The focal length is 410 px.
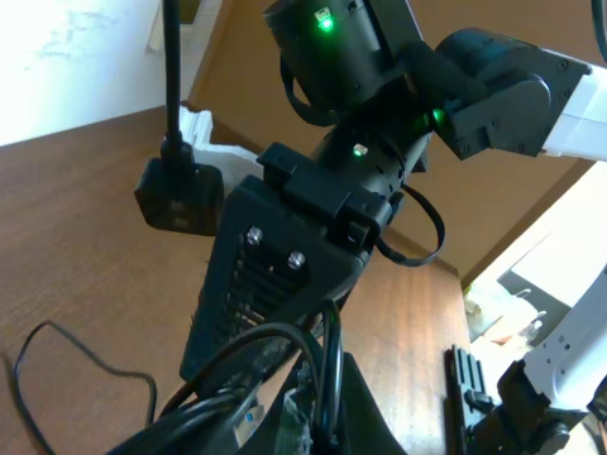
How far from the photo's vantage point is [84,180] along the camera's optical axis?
610mm

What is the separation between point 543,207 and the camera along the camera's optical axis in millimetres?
884

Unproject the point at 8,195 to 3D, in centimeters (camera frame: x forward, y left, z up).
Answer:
(52.1, 35.6, 3.9)

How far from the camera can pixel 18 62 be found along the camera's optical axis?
0.537 meters

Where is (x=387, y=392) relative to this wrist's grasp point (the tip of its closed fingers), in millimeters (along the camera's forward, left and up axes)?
(467, -111, -196)

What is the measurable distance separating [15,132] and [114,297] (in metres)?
0.305

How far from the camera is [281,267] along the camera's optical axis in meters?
0.175

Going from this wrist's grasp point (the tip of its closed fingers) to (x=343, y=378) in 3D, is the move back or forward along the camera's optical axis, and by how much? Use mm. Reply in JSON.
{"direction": "back", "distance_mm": 17}

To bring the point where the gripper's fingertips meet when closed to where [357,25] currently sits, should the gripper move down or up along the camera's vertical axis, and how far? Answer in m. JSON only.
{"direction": "up", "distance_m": 0.134}

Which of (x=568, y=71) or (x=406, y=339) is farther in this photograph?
(x=406, y=339)

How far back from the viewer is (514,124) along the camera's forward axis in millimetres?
219

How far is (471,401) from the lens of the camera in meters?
0.581

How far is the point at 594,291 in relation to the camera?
0.391 m

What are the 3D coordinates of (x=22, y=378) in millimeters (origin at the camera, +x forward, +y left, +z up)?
(369, 241, -130)

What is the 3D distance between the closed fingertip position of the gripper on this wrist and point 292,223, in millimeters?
87

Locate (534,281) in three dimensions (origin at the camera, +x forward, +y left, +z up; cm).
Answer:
(253.4, -149.0, -34.8)

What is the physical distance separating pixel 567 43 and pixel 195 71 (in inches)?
30.55

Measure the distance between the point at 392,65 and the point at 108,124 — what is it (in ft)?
2.226

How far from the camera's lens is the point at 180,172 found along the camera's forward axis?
216 millimetres

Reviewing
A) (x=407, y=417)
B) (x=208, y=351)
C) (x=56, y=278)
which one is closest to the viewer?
(x=208, y=351)

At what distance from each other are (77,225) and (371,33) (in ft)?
1.531

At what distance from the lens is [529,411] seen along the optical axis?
17.55 inches

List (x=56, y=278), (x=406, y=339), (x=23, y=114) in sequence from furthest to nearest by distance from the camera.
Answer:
1. (x=406, y=339)
2. (x=23, y=114)
3. (x=56, y=278)

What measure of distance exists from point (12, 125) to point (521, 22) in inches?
33.62

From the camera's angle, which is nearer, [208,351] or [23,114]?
[208,351]

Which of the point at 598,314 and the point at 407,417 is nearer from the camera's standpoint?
the point at 598,314

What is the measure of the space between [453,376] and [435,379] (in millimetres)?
35
